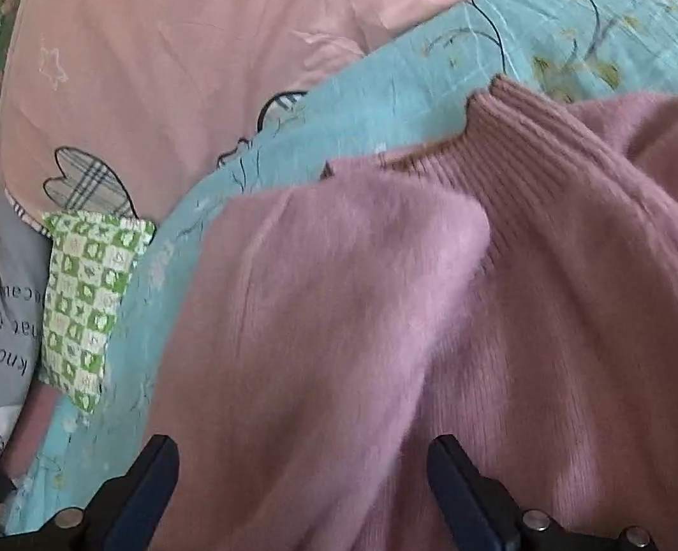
What margin of depth does point x=38, y=317 have over point x=409, y=539 (millimeters)?

468 mm.

What margin of depth does point x=238, y=148 have over point x=297, y=125 (millimeters)?

101 mm.

What margin of depth does point x=10, y=375 have over point x=453, y=406 (millimeters)?

378 mm.

Please report the distance between the lens and point x=67, y=256. Give it in millimeters.

562 mm.

What is the distance between point x=297, y=125 and point x=453, y=406, measured point to point (millimeters)?

282 mm.

